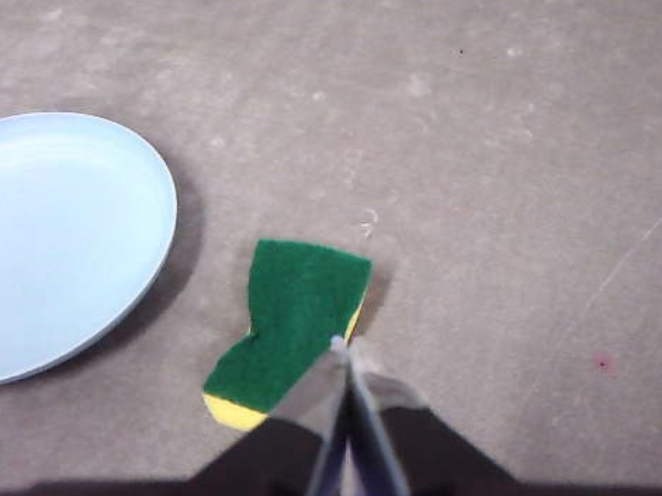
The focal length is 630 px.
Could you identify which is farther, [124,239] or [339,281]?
[124,239]

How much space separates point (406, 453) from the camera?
8.7 cm

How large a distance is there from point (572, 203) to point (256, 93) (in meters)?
0.242

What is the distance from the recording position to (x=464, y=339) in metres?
0.355

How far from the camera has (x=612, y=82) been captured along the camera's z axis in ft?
1.545

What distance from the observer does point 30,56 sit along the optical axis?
0.515 m

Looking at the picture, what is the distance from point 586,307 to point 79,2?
0.481 meters

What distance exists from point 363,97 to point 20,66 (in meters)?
0.273

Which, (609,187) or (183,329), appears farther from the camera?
(609,187)

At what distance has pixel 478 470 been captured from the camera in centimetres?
8.3

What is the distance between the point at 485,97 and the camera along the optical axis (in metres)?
0.467

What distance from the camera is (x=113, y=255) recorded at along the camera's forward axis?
39.1 cm

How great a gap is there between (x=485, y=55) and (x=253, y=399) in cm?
33.3

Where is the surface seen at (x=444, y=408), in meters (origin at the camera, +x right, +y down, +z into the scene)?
(0.060, 0.084, 0.333)

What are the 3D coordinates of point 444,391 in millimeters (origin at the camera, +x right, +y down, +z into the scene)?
(61, 77, 338)

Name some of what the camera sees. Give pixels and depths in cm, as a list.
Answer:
- sponge (291, 323): 32.8 cm

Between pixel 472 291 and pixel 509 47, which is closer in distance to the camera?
pixel 472 291

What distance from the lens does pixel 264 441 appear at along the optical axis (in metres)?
0.090
